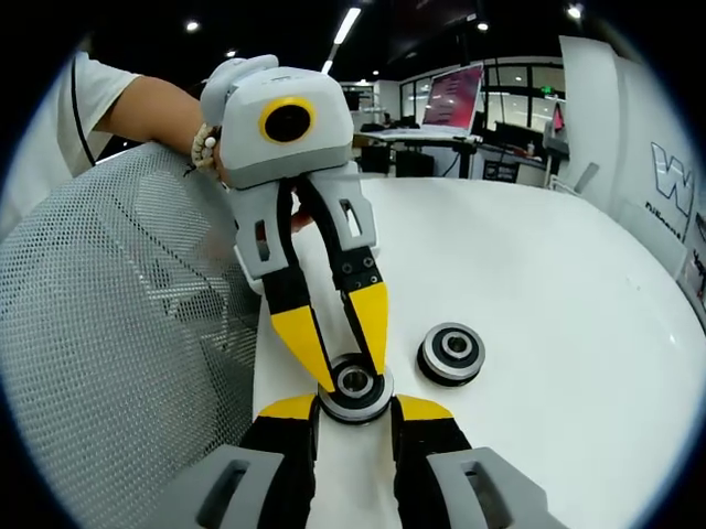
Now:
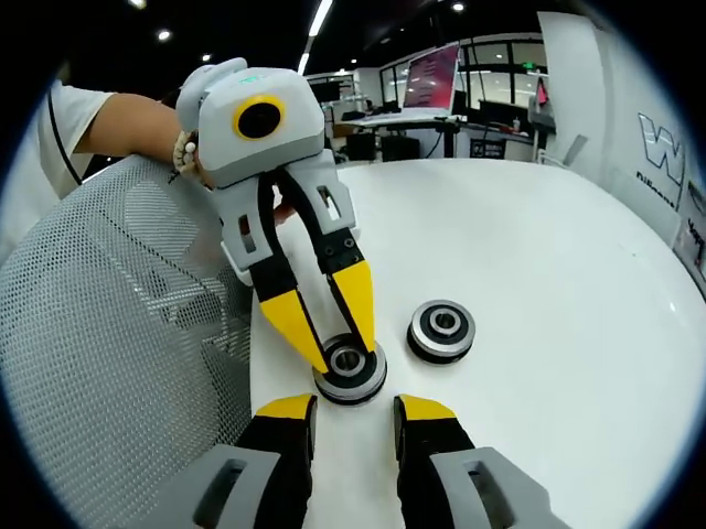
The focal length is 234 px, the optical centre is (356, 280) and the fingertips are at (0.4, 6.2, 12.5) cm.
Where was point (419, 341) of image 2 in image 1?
[430, 362]
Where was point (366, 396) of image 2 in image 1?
[371, 418]
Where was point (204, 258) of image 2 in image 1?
[212, 256]
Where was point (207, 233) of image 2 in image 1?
[218, 231]
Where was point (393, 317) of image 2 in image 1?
[404, 336]
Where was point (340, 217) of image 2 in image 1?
[361, 234]
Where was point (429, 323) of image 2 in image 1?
[441, 345]
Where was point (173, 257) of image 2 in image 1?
[181, 252]
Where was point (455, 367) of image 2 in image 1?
[462, 389]
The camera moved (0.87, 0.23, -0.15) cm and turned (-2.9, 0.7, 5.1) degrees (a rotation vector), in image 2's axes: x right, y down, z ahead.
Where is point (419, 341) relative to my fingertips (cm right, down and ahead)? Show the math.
Same point in image 1: (430, 362)
Lens distortion: too large to triangulate
Depth by eye: about 13.2 cm
Right of the camera: about 3.8 cm
Down from the camera: about 3.6 cm
Offset = (right, down, depth) - fingertips = (3.8, 3.6, 13.2) - (0.4, 6.2, 12.5) = (3.4, -2.6, 0.7) cm
Between the fingers? no
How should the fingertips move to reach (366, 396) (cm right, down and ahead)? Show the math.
Same point in image 1: (371, 418)
Lens distortion: too large to triangulate
Depth by eye: about 11.4 cm
Right of the camera: about 0.5 cm
Down from the camera: about 6.2 cm
Offset = (right, down, depth) - fingertips = (0.5, 6.2, 11.4) - (0.4, 6.2, 12.5) = (0.1, 0.0, -1.1) cm
Between the fingers? yes
